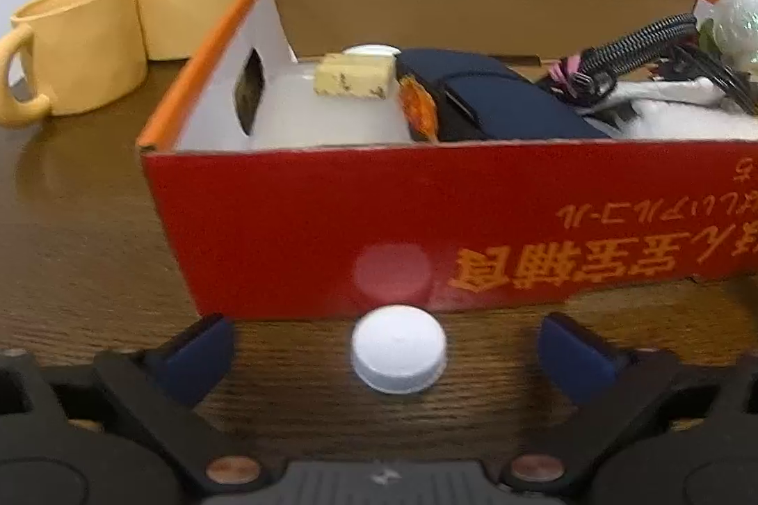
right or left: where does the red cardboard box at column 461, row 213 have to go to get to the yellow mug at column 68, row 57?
left
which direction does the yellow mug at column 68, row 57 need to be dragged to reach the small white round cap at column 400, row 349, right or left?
right
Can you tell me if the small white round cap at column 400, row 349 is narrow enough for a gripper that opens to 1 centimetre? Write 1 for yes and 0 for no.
0
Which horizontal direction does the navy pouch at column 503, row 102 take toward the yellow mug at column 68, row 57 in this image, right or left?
left
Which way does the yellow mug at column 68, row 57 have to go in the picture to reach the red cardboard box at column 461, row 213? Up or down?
down
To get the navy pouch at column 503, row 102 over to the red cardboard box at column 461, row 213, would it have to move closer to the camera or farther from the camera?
closer
